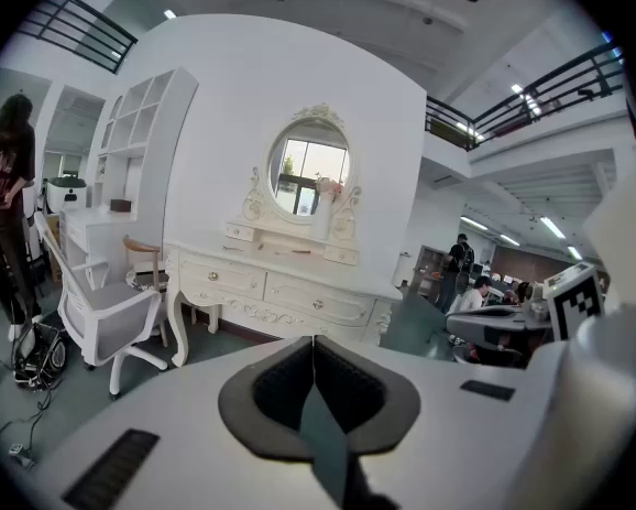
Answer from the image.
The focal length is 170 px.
- Point (x=286, y=317) is how far from the camera? No need to be exact.
- Approx. 58 centimeters
- Point (x=452, y=332) is how far from the camera? No need to be exact.
- Approx. 18 centimeters
- Point (x=412, y=255) is how far from the camera? No need to be exact.
- Approx. 363 centimeters
- Point (x=237, y=361) is how far from the camera? No need to be exact.
- Approx. 7 centimeters
- Point (x=392, y=203) is how far from the camera? No need to be exact.
- Approx. 89 centimeters
- Point (x=215, y=183) is how far from the camera? No need to be exact.
- Approx. 91 centimeters
- Report the depth value at point (x=234, y=162). No need to be exact.
- Approx. 87 centimeters
- Say how far point (x=234, y=162) is from point (x=412, y=255). No need to be exact.
- Approx. 391 centimeters
